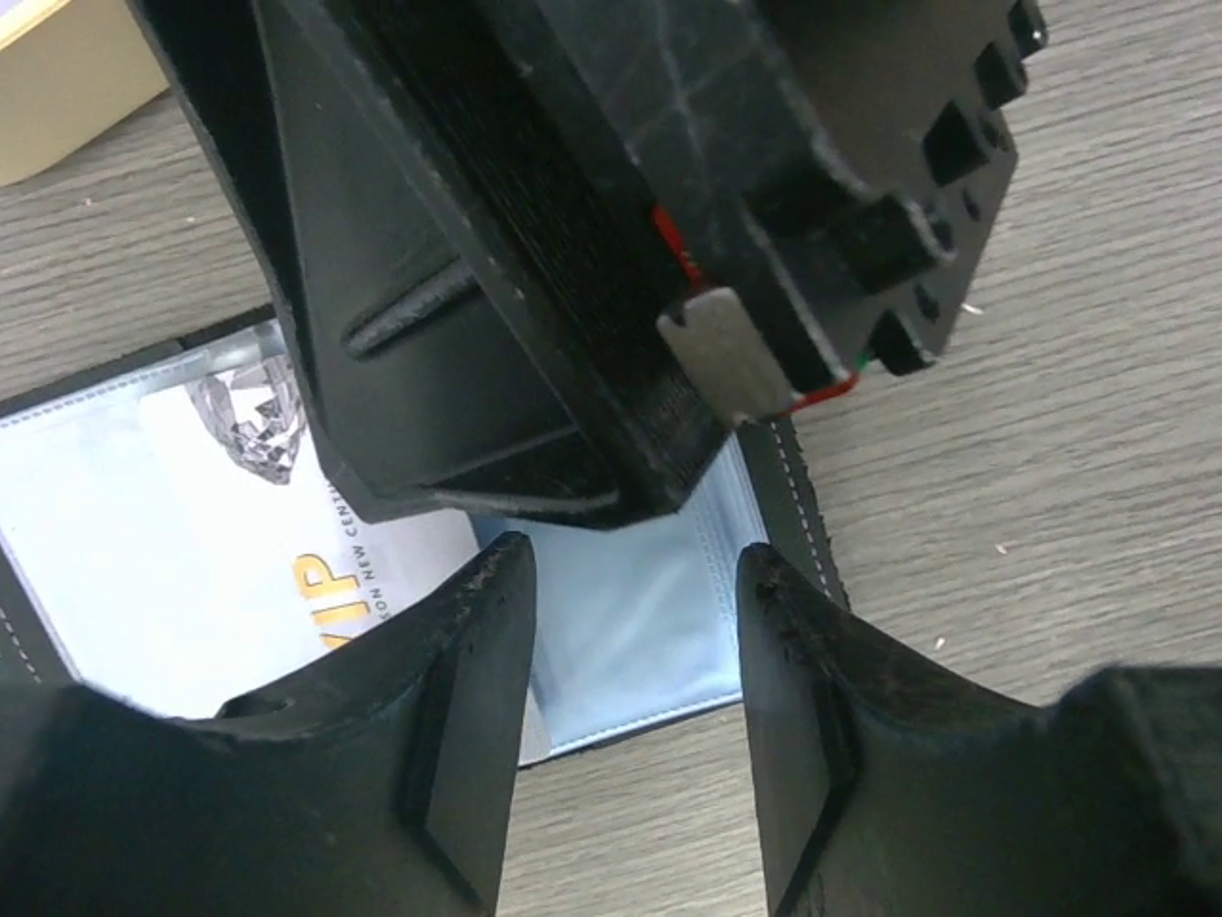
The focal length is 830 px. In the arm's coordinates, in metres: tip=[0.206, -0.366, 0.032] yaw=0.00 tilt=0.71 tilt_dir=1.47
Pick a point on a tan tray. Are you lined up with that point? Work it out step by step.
Tan tray: pixel (52, 75)
Going straight down, the gripper lands at: (625, 539)
Error right in the picture: about -0.082 m
Error up in the picture: about 0.076 m
Picture right, in the arm's axes = (cos(yaw), sin(yaw)) = (cos(0.00), sin(0.00)) = (1.000, 0.000)
Picture up, in the arm's axes = (-sin(yaw), cos(yaw)) = (0.000, 1.000)
Move = error right * picture right + error up * picture up = -0.082 * (1.000, 0.000) + 0.076 * (0.000, 1.000) = (-0.082, 0.076) m
Target = tip + move = (0.206, -0.366) + (-0.082, 0.076) = (0.124, -0.290) m
Length of the move = sqrt((-0.082)^2 + 0.076^2) = 0.112 m
Lined up (within 0.02 m)? 0.112 >= 0.02, so no
